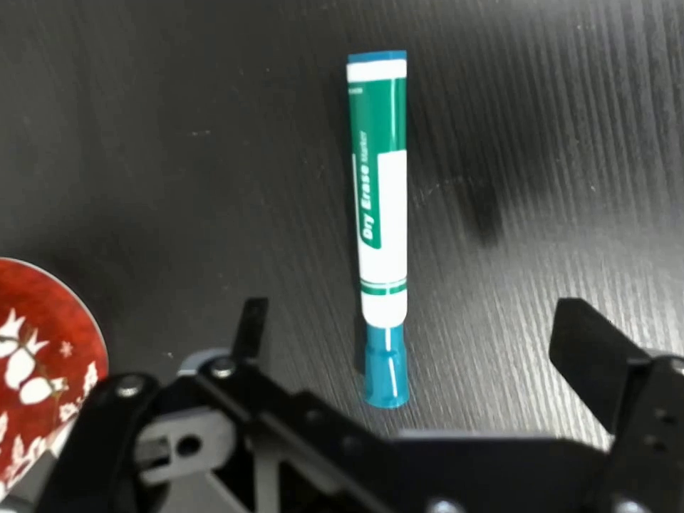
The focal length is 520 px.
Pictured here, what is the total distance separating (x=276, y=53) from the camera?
18.5 centimetres

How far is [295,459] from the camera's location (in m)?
0.085

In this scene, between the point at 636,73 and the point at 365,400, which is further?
the point at 365,400

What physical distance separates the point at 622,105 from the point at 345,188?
0.097 meters

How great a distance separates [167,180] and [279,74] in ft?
0.203

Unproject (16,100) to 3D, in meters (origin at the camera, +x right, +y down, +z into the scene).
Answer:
(-0.130, -0.062, 0.201)

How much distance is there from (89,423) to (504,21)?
16.9cm

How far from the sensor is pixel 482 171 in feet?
0.630

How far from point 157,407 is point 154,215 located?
12.4 cm

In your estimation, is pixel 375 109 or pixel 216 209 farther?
pixel 216 209

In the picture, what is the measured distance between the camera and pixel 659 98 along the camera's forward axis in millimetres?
180

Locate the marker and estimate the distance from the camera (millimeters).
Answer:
(385, 214), 185 millimeters

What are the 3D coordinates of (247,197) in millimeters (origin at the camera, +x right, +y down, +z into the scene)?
(-37, -23, 205)

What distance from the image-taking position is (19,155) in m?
0.209

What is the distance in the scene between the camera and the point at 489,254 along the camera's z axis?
0.202 meters

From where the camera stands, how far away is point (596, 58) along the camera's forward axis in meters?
0.177

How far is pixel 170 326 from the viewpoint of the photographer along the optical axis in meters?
0.229

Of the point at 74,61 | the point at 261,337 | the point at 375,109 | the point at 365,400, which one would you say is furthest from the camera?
the point at 365,400
